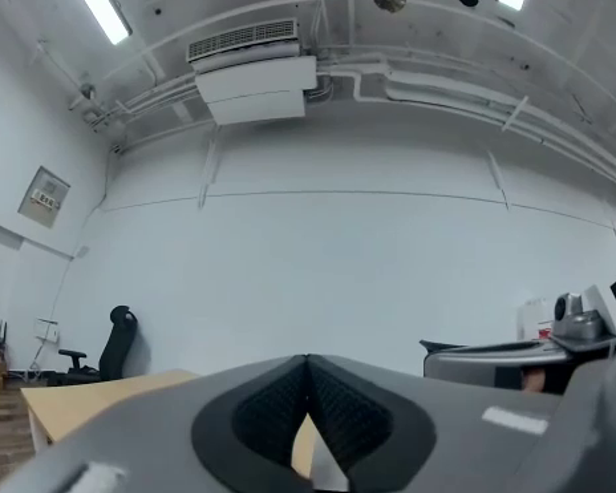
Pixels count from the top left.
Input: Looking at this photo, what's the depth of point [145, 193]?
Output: It's roughly 1.83 m from the lens.
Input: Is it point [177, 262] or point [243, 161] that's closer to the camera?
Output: I'd say point [177, 262].
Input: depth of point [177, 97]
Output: Depth: 1.66 m.
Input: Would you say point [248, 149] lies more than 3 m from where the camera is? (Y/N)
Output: N.
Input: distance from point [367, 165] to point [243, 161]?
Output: Estimated: 1.14 m.
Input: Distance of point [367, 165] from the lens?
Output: That's 1.64 m.
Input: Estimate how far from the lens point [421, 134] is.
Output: Roughly 1.76 m from the viewpoint.
